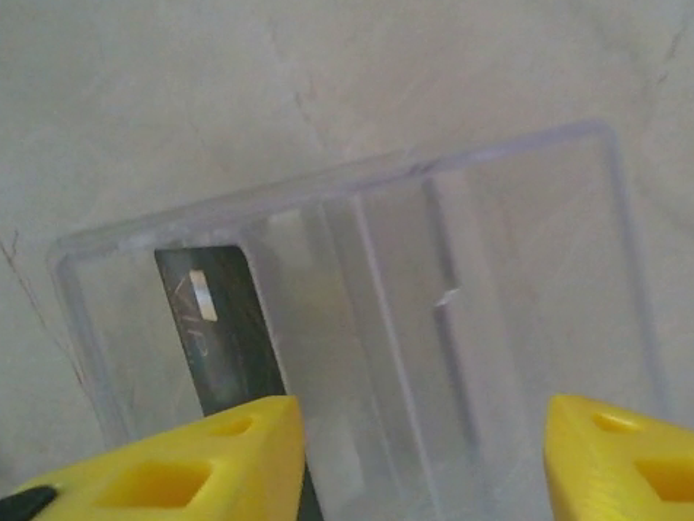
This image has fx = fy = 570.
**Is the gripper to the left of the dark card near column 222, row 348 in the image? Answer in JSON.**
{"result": false}

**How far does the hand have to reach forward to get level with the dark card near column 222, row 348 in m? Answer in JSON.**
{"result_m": 0.036}

